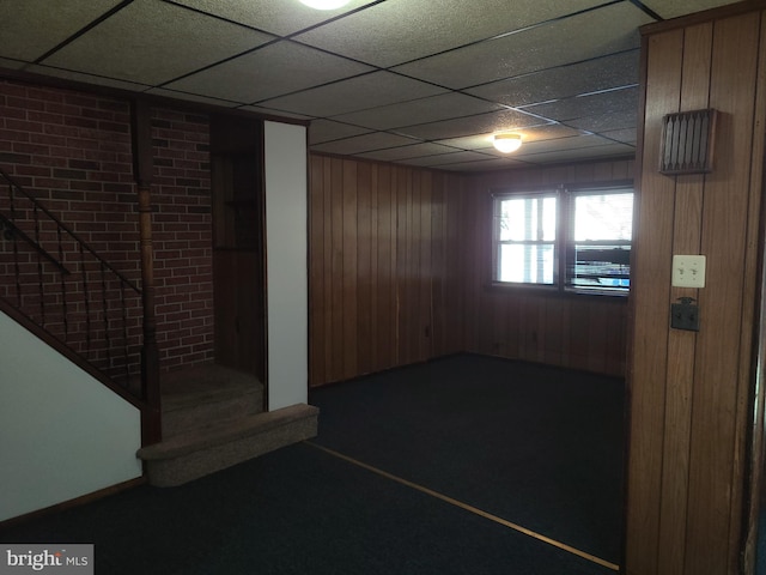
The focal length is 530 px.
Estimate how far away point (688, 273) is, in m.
2.027
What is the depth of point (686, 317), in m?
2.043
